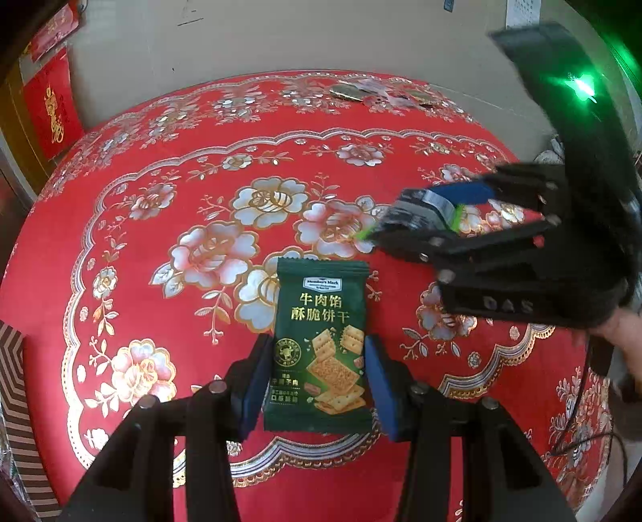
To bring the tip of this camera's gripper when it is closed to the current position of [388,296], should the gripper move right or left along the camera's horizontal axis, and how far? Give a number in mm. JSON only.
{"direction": "right", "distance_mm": 43}

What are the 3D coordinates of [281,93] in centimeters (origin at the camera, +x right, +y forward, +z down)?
(-5.4, 29.5, -27.5)

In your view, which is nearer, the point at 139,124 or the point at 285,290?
the point at 285,290

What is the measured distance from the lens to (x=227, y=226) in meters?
0.16

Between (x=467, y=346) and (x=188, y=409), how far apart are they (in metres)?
0.15

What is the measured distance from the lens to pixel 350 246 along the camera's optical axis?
160 millimetres

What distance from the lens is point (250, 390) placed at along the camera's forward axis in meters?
0.08

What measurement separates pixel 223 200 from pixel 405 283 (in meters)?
0.14

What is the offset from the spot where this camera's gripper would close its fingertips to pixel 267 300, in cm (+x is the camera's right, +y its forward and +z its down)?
(-2.8, 0.7, -2.1)

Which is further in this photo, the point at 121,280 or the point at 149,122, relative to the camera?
the point at 149,122

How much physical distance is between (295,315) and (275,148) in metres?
0.17

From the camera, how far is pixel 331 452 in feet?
0.33

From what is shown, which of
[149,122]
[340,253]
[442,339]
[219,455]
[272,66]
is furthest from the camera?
[272,66]

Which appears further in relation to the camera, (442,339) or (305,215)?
(305,215)

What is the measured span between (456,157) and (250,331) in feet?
0.95

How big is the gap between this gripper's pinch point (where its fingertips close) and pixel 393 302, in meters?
0.05

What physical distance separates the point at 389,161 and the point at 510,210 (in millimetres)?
147

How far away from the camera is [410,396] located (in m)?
0.07

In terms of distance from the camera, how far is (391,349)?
5.05 inches

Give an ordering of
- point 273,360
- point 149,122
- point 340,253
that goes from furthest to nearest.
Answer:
point 149,122, point 340,253, point 273,360

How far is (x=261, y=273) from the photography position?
0.477ft

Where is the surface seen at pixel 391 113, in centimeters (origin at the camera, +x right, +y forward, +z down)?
(10.4, 28.0, -22.9)

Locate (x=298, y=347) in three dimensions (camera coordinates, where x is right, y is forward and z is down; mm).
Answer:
(-9, 115, 34)

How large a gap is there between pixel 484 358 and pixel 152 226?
0.26 m

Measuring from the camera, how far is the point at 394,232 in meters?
0.14

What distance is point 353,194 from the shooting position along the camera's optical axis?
0.18 m

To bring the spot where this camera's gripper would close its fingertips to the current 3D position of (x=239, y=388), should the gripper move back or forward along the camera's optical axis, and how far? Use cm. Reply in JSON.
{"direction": "back", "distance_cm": 5.4}
